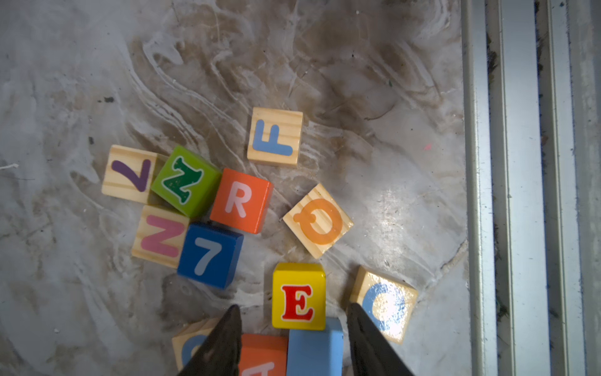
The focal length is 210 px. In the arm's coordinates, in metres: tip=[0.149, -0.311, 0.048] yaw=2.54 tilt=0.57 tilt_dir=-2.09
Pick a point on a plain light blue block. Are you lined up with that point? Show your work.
Plain light blue block: pixel (315, 347)
Spot straight below the gripper: (298, 303)
Error right in the picture ≈ 0.010 m
Error up in the picture ≈ -0.026 m
Picture right, in the arm's axes = (cos(yaw), sin(yaw)) = (cos(2.54), sin(2.54)) = (-0.824, 0.566)
Picture up, in the arm's axes = (-sin(yaw), cos(yaw)) = (-0.566, -0.824)
Move = error right × picture right + error up × picture up = 0.010 × (-0.824, 0.566) + (-0.026) × (-0.566, -0.824) = (0.006, 0.027) m
Goal = tip + move = (0.149, -0.311) + (0.006, 0.027) = (0.155, -0.284) m
Length of the move = √(0.006² + 0.027²) = 0.028 m
Lined up (within 0.02 m)? 0.028 ≥ 0.02, so no
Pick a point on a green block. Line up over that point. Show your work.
Green block: pixel (186, 182)
Spot straight below the gripper: (298, 303)
Error right in the picture ≈ -0.063 m
Error up in the picture ≈ 0.060 m
Picture right, in the arm's axes = (cos(yaw), sin(yaw)) = (cos(2.54), sin(2.54)) = (-0.824, 0.566)
Picture up, in the arm's axes = (-sin(yaw), cos(yaw)) = (-0.566, -0.824)
Move = error right × picture right + error up × picture up = -0.063 × (-0.824, 0.566) + 0.060 × (-0.566, -0.824) = (0.018, -0.085) m
Goal = tip + move = (0.149, -0.311) + (0.018, -0.085) = (0.167, -0.396) m
Length of the move = √(0.018² + (-0.085)²) = 0.087 m
Lined up already (within 0.02 m)? 0.087 ≥ 0.02, so no
